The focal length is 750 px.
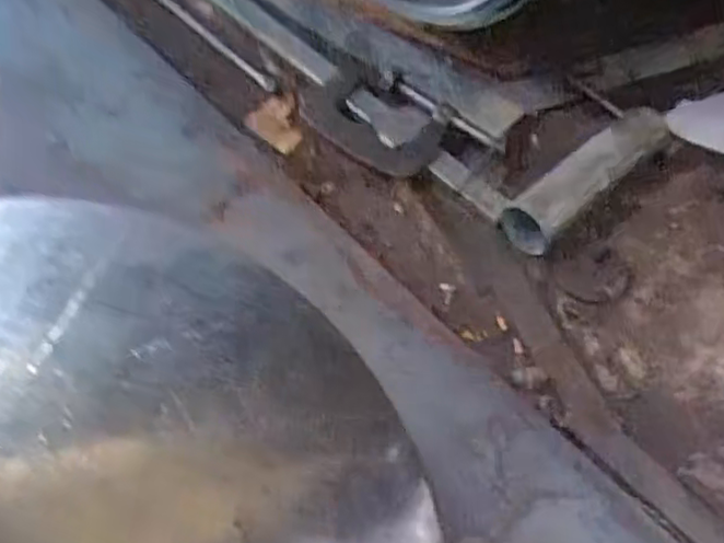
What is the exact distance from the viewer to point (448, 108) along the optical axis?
5.136 ft

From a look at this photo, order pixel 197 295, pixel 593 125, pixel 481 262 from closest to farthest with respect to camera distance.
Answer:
pixel 197 295 < pixel 481 262 < pixel 593 125

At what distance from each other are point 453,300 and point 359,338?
0.639 ft

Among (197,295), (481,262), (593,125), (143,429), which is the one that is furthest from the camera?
(593,125)

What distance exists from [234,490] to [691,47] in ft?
5.229

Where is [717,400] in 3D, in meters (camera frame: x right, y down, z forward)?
(0.656, 0.237, 1.376)

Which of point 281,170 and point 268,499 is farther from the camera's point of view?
point 281,170

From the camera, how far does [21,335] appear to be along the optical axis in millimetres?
1063

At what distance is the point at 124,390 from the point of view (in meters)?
1.049

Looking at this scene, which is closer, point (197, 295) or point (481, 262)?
point (197, 295)

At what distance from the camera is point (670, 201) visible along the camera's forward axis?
5.175ft

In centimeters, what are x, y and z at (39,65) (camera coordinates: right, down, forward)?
(-74.3, -47.6, 172.3)

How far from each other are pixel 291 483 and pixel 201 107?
2.630 ft

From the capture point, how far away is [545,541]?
1213 mm

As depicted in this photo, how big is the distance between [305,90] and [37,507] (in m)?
1.032

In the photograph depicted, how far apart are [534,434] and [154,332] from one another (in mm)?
651

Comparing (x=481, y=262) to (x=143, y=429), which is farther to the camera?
(x=481, y=262)

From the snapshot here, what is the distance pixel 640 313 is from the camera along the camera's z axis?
145.5cm

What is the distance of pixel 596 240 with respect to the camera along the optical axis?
1.496m

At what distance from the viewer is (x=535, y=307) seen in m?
1.430

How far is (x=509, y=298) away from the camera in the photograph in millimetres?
1426

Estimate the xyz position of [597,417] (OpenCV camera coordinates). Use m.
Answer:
(0.424, 0.263, 1.344)

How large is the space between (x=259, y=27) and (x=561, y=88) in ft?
2.376
